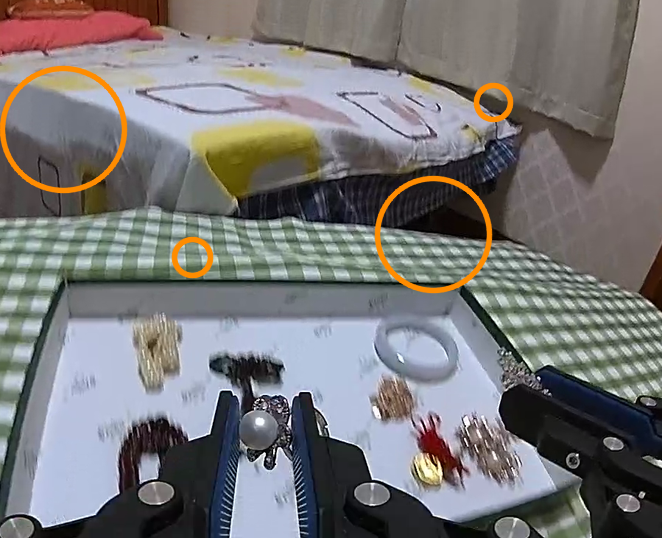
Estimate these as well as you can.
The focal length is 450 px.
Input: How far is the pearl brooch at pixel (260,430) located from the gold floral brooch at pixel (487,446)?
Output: 20.8 cm
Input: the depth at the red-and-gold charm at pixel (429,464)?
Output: 25.7 cm
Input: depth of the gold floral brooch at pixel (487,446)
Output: 26.8 cm
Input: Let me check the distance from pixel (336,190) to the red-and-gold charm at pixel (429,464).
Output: 53.3 cm
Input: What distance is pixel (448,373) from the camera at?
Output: 34.0 cm
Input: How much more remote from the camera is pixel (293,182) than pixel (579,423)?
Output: 51.9 cm
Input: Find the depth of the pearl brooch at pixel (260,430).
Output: 11.6 cm
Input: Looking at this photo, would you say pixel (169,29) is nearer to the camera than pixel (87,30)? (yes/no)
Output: no
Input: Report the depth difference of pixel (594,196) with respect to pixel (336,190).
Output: 78.9 cm
